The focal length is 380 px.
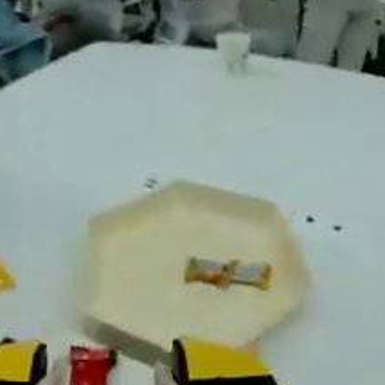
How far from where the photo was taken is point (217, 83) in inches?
29.66

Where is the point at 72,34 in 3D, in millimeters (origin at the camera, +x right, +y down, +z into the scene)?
(-609, -834, 1815)

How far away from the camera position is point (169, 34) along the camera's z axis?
218.0cm

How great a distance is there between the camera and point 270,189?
1.527 ft

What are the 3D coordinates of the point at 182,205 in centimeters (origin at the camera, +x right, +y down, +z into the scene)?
(-1.1, 1.5, 42.0)

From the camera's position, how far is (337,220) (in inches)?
16.51

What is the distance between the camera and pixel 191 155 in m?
0.53

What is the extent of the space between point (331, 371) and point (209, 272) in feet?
0.47

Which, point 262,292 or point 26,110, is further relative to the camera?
point 26,110

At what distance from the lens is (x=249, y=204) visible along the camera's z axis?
39.9 cm

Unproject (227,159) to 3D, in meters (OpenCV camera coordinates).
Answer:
(0.049, -0.045, 0.521)

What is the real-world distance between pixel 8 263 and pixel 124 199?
0.517ft

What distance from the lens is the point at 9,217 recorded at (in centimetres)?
41.5

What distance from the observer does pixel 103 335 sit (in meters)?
0.30

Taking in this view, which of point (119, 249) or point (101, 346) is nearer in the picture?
point (101, 346)

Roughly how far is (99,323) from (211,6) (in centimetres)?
220.4

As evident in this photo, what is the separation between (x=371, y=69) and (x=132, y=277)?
117.54 inches

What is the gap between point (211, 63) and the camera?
859mm

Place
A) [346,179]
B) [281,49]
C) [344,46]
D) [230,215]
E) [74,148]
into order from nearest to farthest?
[230,215]
[346,179]
[74,148]
[344,46]
[281,49]

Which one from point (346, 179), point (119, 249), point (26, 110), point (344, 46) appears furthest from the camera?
point (344, 46)

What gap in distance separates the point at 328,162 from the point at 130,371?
15.11 inches

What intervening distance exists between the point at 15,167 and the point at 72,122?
0.15m
